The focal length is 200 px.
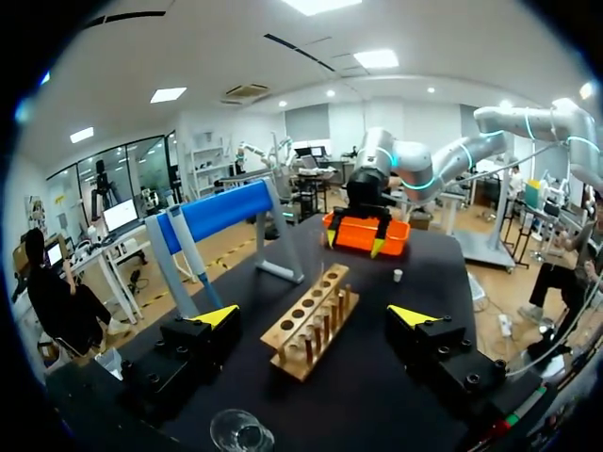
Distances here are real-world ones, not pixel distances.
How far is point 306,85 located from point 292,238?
4.052 metres

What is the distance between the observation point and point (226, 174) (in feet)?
15.554

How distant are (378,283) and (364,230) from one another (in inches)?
7.50

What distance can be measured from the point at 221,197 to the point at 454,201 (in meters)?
1.871

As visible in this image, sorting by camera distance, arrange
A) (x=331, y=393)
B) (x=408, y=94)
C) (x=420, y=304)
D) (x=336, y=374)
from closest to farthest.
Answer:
(x=331, y=393), (x=336, y=374), (x=420, y=304), (x=408, y=94)

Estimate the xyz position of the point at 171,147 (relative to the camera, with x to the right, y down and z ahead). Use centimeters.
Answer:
(-395.1, -249.5, 421.2)

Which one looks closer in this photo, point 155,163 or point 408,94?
point 408,94

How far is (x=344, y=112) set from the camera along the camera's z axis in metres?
4.798

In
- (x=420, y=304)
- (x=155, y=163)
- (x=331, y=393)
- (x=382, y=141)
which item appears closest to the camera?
(x=331, y=393)

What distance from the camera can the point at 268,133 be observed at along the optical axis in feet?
18.112

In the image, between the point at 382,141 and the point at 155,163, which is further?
the point at 155,163

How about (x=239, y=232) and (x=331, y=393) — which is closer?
(x=331, y=393)

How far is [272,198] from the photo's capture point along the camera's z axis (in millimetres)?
456

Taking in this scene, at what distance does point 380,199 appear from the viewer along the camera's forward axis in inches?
17.03

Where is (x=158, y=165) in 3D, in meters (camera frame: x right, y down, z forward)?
(-4.303, -1.993, 4.178)

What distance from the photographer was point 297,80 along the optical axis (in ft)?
10.086

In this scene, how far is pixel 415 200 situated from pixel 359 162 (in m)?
0.209

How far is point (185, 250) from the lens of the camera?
272mm

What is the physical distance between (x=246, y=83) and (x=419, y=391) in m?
4.297

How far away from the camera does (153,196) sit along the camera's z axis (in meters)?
1.379

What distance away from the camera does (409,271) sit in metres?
0.525

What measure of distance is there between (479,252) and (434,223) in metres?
1.002

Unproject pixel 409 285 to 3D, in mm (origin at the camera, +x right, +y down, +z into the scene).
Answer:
(258, 132, 471)
